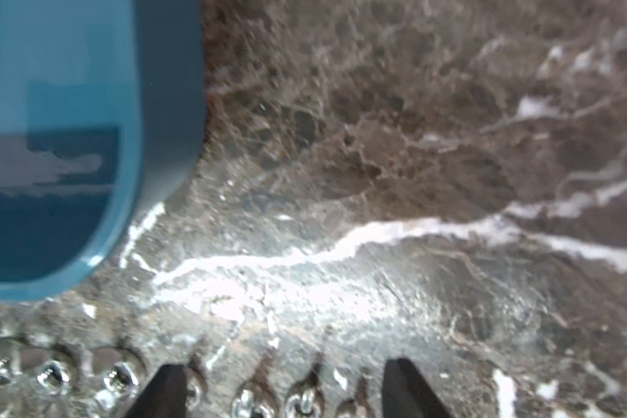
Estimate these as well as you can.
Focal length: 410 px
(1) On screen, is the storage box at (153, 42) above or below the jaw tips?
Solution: above
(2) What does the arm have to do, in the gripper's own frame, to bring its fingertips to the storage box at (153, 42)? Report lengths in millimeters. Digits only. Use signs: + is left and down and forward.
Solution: +33, -65, +46
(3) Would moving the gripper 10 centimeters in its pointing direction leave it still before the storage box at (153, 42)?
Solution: nope
